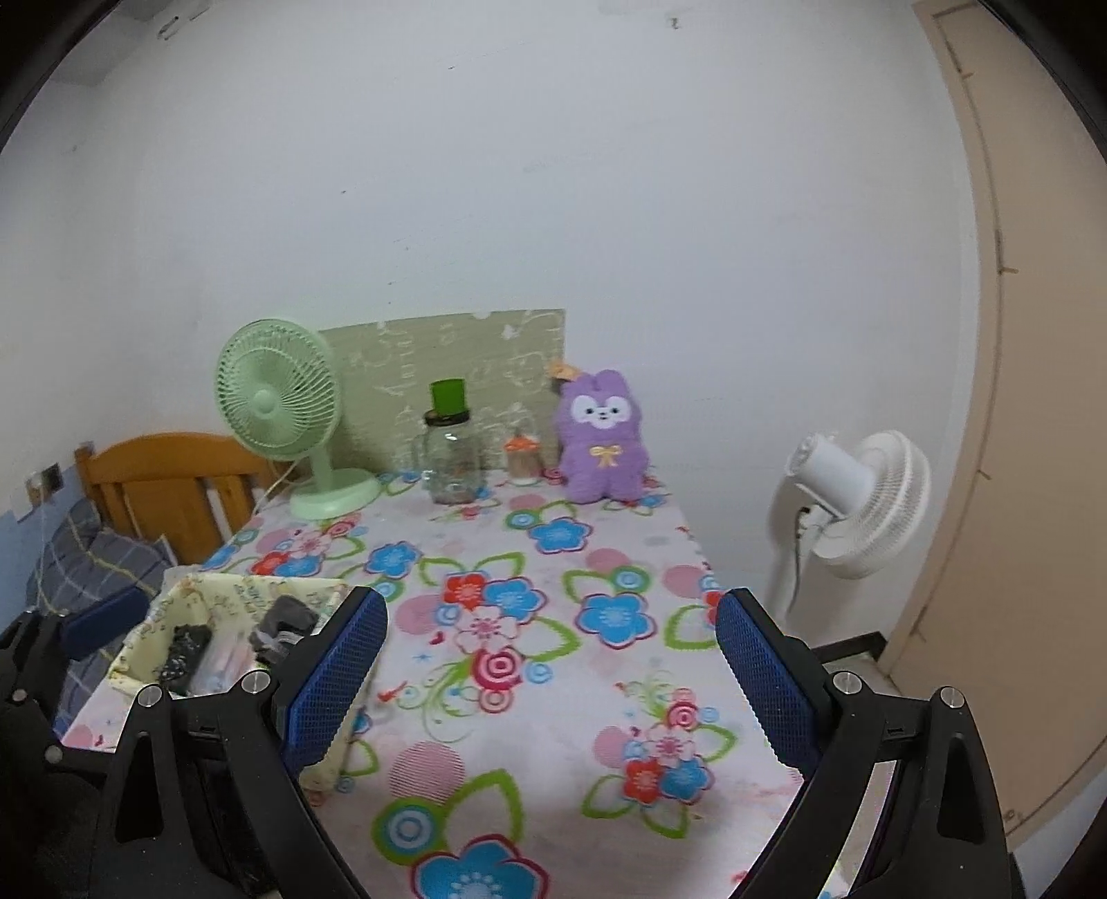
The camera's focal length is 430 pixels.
Prompt: How far does the purple plush bunny lie from the point of view of this shot in mm? Digits only.
Response: 624

Prompt: Does the purple plush bunny fit in 240 millimetres of space side to side? Answer yes or no.
Response: yes

Prompt: The pale cartoon-print basket at (216, 600) is how far from the white floor fan at (870, 494) in mm? Digits only.
Response: 917

Prompt: closer to camera: the white floor fan or the pale cartoon-print basket?
Response: pale cartoon-print basket

